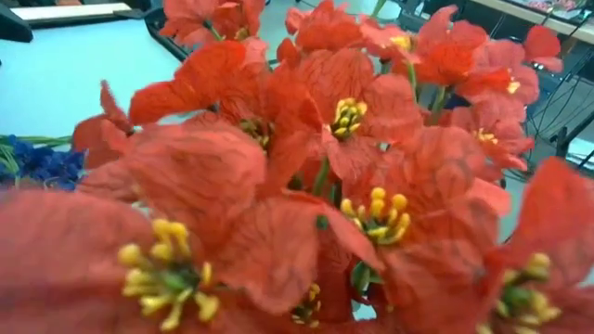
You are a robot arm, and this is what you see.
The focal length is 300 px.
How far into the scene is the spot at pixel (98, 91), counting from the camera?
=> about 0.51 m
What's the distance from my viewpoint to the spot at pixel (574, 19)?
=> about 1.88 m
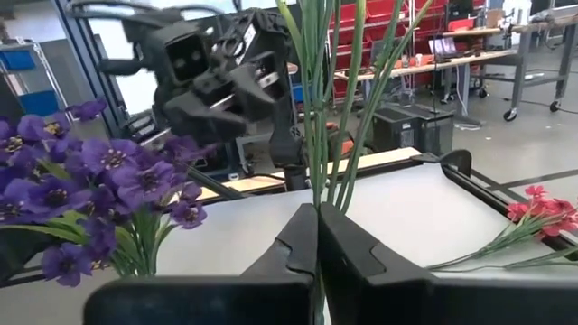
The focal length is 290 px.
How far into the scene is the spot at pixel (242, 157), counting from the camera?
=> about 2.95 m
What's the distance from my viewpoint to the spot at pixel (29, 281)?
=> about 1.99 m
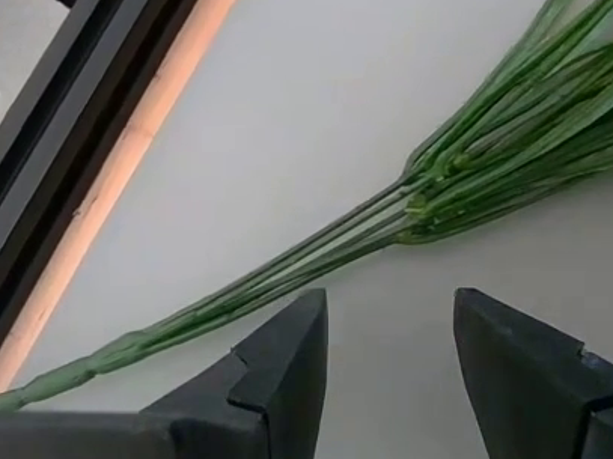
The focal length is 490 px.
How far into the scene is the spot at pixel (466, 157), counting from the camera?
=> about 0.12 m
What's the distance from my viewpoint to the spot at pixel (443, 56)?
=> about 0.14 m
